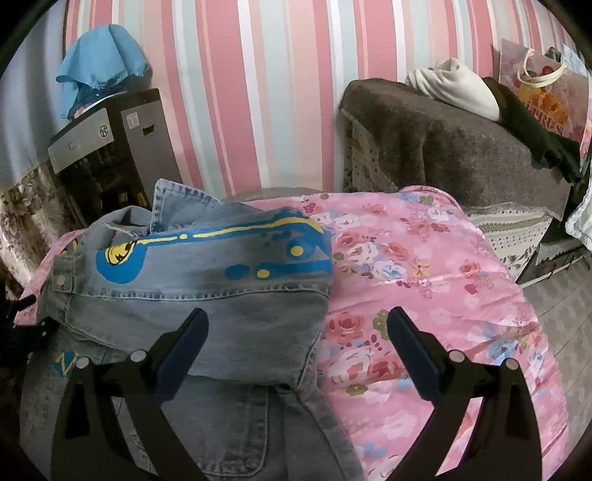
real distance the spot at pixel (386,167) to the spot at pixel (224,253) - 36 cm
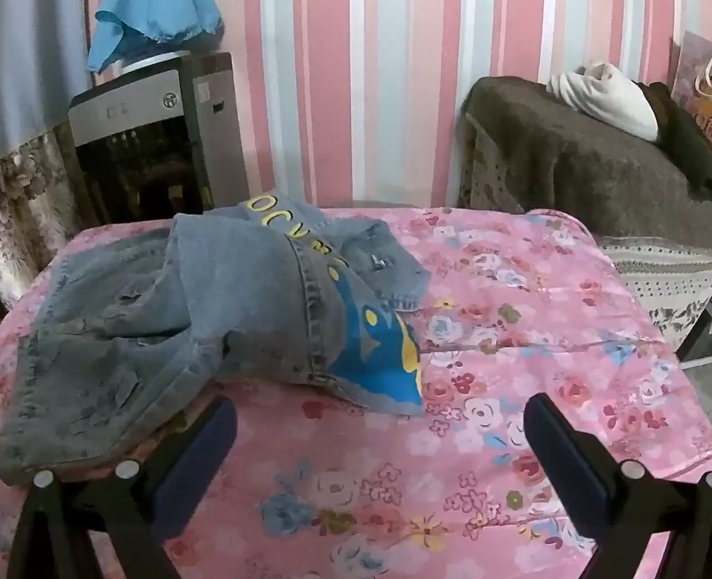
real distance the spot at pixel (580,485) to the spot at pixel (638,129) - 82 cm
